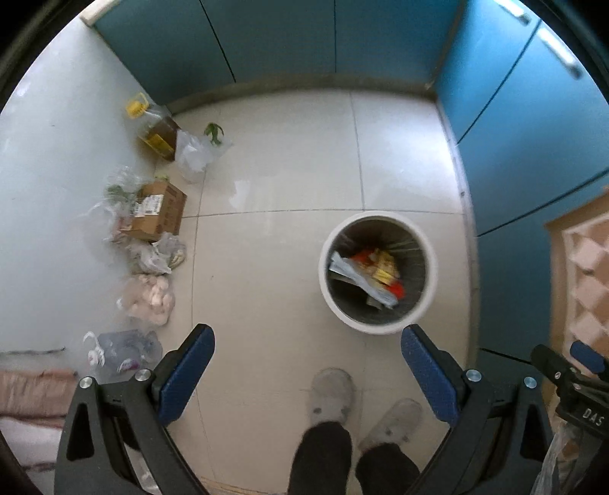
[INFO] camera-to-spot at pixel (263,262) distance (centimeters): 74.1
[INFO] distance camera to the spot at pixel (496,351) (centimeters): 44.1
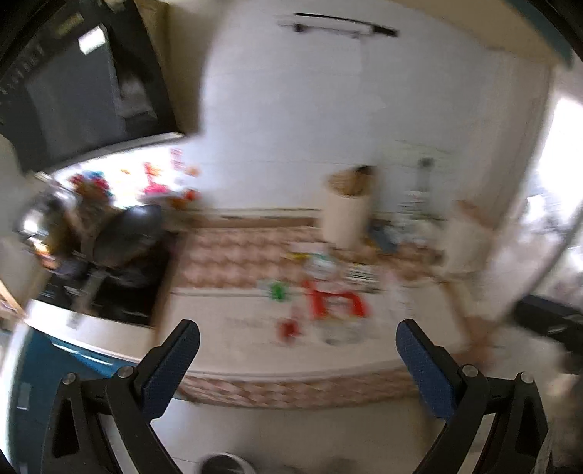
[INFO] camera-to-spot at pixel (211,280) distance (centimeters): 64.6
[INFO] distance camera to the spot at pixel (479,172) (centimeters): 62.9
